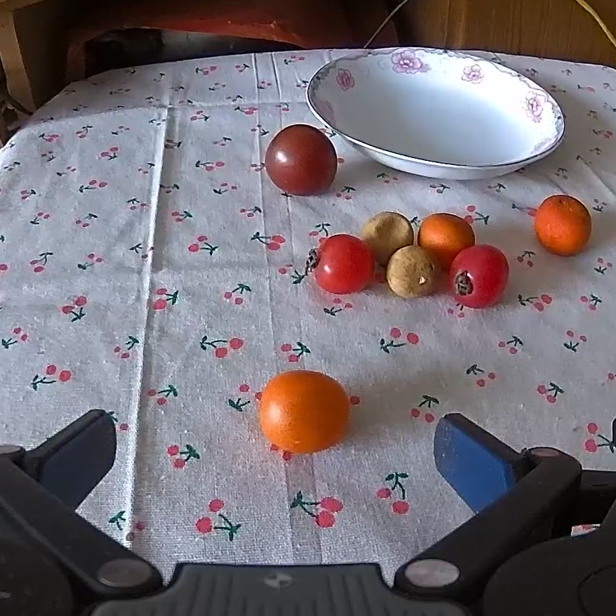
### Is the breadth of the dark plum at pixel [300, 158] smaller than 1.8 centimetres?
no

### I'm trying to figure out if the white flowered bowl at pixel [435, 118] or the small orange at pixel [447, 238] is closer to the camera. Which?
the small orange

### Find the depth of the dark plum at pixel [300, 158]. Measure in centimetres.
28.9 centimetres

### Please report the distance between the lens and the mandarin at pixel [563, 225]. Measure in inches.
9.9 inches

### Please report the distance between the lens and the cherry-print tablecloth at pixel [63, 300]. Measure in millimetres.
255 millimetres

